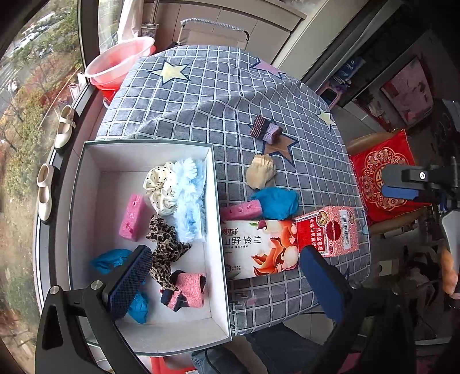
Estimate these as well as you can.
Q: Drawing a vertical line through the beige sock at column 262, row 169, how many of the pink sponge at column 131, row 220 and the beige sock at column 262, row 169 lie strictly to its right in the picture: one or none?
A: None
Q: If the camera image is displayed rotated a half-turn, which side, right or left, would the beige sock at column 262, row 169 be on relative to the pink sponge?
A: Left
